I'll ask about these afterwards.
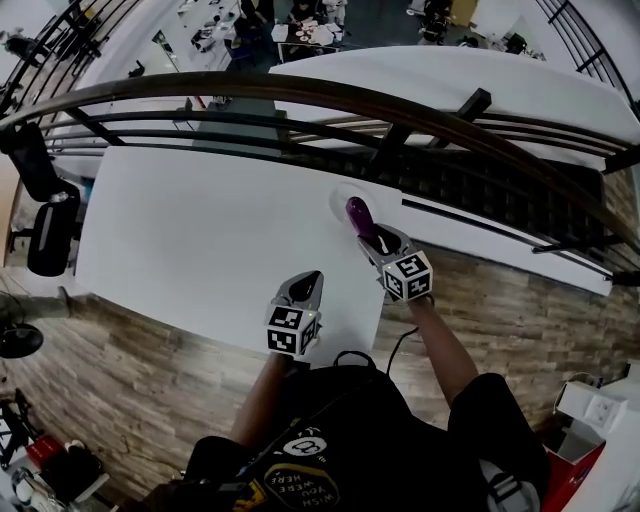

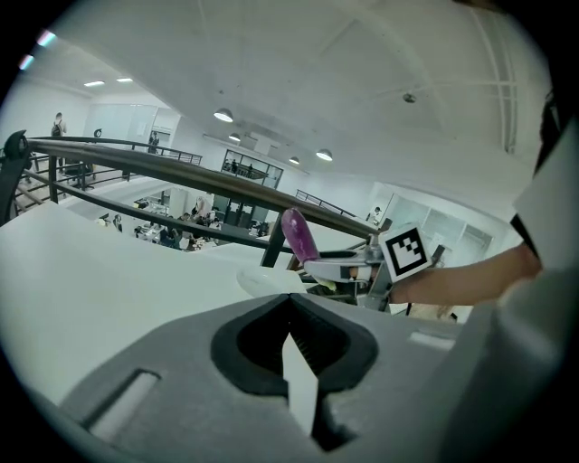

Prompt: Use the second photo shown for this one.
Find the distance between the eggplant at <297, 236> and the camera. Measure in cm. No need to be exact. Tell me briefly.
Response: Maybe 24 centimetres.

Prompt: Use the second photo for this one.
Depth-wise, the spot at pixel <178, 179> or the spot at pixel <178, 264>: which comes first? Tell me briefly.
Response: The spot at pixel <178, 264> is the nearer one.

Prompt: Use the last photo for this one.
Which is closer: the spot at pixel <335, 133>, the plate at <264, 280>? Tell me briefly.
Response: That would be the plate at <264, 280>.

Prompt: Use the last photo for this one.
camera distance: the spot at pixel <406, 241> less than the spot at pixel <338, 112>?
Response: Yep

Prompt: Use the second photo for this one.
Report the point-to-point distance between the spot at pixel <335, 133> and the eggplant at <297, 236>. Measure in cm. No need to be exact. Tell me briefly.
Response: Just about 498 centimetres.

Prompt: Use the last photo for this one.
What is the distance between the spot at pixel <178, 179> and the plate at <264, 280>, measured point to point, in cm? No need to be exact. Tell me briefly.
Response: 46 centimetres

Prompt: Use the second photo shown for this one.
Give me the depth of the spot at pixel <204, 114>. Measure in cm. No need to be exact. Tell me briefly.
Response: Roughly 368 centimetres.

